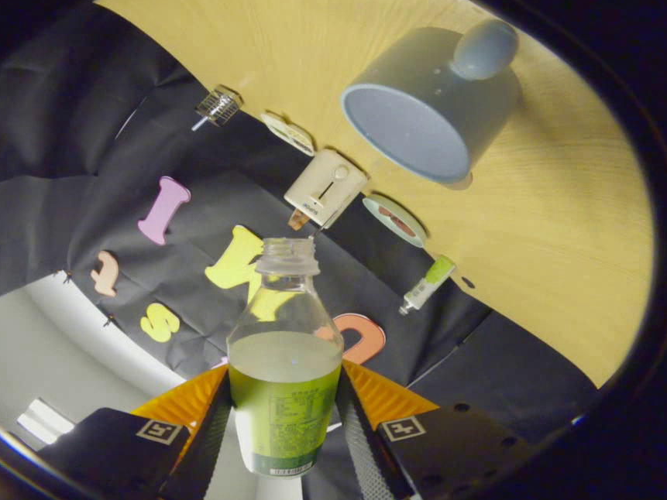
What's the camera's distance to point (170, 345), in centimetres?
98.3
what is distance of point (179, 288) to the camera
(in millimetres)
893
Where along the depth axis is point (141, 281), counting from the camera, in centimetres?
86.3
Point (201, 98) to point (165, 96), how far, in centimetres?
18.2
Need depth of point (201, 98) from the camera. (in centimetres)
66.4
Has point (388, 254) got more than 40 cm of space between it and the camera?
yep
